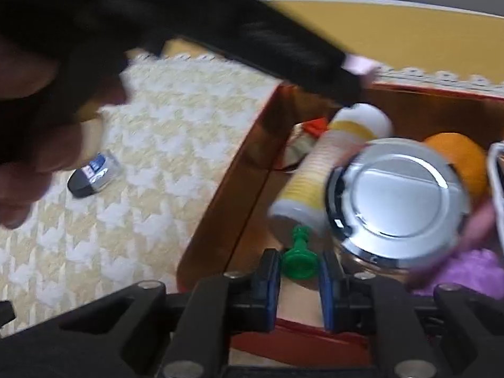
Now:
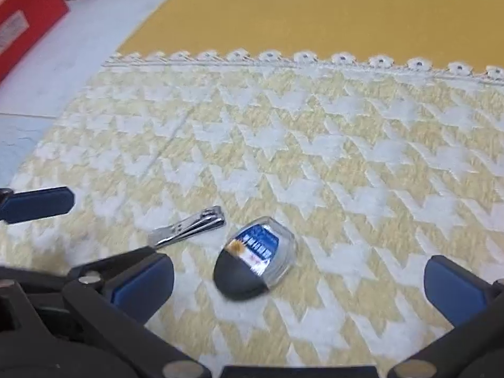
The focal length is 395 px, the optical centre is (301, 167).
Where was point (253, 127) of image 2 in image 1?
[128, 102]
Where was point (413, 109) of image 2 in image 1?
[233, 88]
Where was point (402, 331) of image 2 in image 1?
[157, 220]
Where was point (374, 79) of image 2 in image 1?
[218, 69]
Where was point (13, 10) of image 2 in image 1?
hidden
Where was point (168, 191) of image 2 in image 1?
hidden
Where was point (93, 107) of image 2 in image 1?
hidden
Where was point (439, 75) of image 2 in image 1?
hidden
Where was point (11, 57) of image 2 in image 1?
out of view
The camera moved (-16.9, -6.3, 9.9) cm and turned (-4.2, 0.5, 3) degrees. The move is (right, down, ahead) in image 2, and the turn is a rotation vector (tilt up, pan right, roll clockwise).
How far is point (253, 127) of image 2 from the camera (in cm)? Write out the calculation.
Match in image 1: (128, 102)
Lens distortion: too large to triangulate
Estimated depth ≈ 31.0 cm
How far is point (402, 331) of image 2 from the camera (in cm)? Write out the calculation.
Match in image 1: (157, 220)
Lens distortion: too large to triangulate
Estimated depth ≈ 19.5 cm
